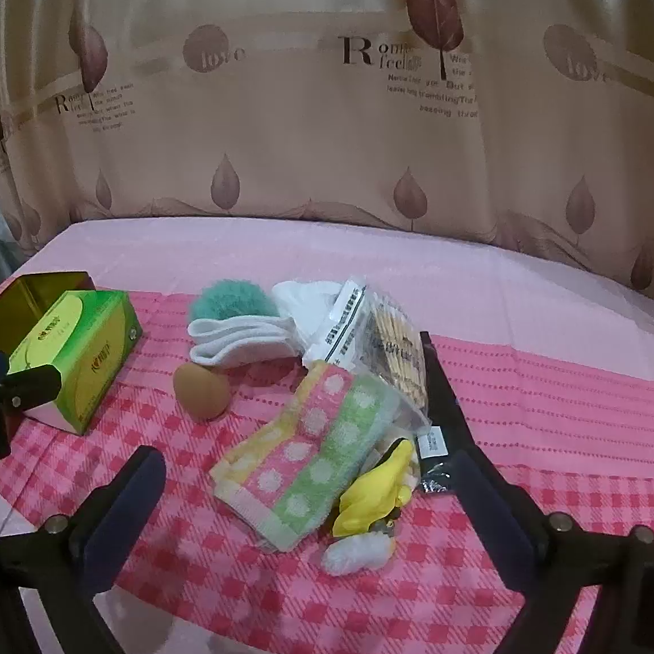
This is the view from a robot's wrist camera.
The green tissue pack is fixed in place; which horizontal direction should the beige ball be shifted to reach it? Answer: left
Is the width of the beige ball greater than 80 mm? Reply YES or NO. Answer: NO
